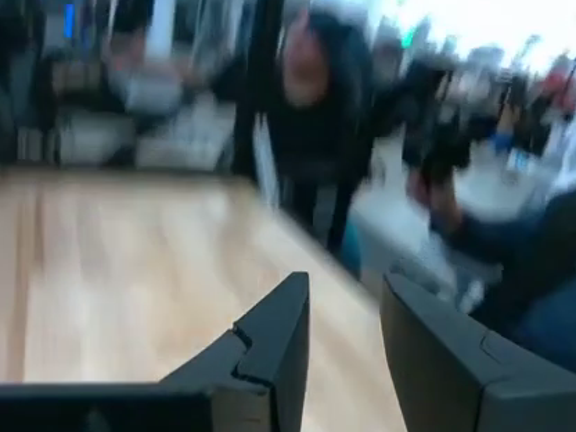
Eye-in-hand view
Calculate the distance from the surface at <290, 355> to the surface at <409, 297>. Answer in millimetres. Roughly 31 millimetres.
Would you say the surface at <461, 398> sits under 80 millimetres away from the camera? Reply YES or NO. YES.
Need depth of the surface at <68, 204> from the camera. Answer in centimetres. Roughly 51.4 centimetres.
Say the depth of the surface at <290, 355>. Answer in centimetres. Depth: 7.0 centimetres.
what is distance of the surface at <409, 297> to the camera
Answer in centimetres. Depth: 8.9 centimetres.
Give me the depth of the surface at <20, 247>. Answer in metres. That's 0.431 metres.
